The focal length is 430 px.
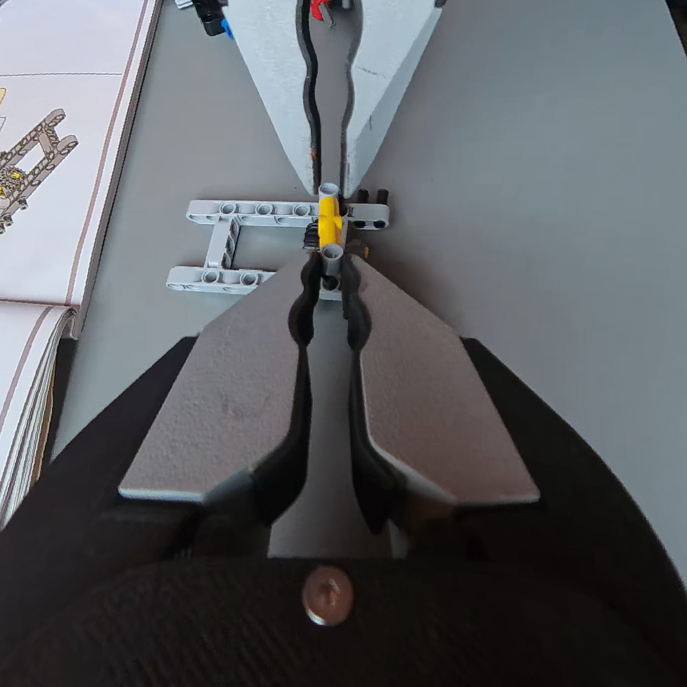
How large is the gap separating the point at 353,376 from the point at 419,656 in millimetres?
50

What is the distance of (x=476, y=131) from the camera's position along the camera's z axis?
0.195 m

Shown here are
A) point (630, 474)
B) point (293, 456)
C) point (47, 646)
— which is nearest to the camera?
point (47, 646)

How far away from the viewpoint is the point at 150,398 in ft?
0.266

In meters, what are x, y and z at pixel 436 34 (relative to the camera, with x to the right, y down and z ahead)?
(0.050, -0.166, 0.212)

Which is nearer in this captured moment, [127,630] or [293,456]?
[127,630]

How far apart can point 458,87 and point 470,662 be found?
0.228m

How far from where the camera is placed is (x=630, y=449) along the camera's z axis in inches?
6.26

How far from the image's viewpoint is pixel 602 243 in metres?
0.181

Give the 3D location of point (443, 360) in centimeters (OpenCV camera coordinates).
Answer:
(2.1, 0.3, 9.1)

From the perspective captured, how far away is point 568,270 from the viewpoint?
0.177 m

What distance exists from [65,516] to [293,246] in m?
0.135

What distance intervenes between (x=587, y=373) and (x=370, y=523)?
9.8 cm

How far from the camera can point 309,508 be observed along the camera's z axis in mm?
153

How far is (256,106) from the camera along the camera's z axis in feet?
0.653

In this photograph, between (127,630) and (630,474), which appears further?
(630,474)

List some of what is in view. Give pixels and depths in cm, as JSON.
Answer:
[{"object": "grey table", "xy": [539, 230], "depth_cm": 18.2}, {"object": "yellow rod", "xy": [329, 222], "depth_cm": 14.0}]

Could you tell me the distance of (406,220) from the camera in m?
0.183
